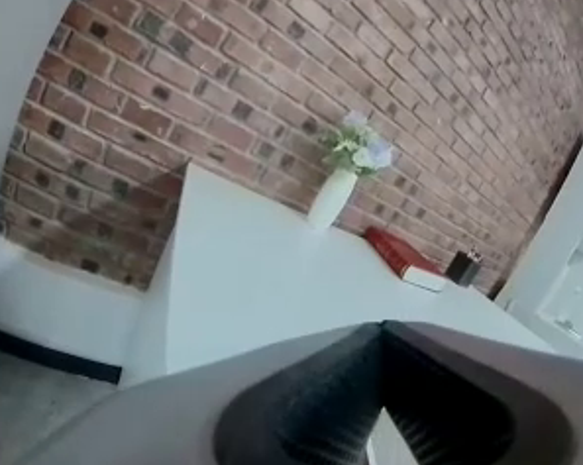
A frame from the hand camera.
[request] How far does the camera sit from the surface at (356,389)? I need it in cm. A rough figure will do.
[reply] Looks like 10 centimeters.
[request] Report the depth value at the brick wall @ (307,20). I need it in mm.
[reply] 627 millimeters, roughly.
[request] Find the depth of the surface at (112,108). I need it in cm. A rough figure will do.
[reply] I'd estimate 62 centimeters.
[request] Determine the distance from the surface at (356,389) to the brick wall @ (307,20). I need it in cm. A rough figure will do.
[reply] That's roughly 78 centimeters.
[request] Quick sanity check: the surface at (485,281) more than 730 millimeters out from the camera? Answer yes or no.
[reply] yes
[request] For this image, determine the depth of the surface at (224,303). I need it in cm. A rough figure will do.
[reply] Approximately 36 centimeters.
